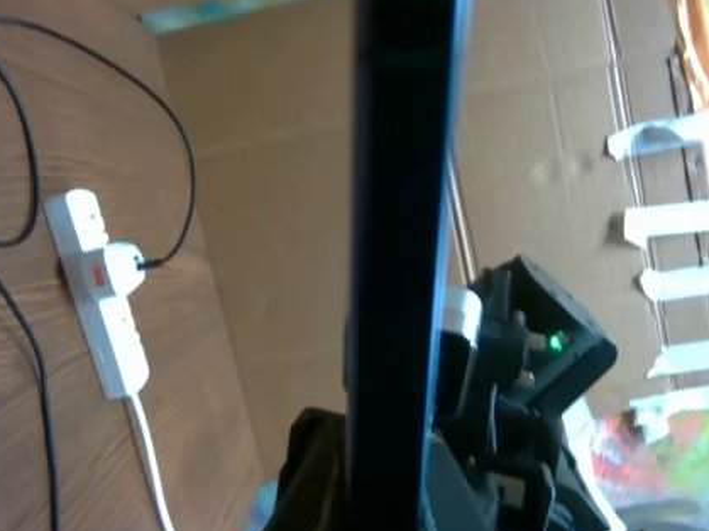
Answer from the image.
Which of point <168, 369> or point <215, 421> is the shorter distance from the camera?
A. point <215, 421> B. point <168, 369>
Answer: B
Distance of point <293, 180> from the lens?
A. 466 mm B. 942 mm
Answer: B
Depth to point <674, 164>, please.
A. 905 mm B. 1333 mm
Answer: A
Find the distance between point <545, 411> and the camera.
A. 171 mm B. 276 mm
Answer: B
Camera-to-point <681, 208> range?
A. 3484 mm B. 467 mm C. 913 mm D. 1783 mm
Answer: C
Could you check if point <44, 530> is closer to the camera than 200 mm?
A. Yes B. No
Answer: B
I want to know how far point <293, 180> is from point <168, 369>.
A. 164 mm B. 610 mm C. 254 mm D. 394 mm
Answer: D
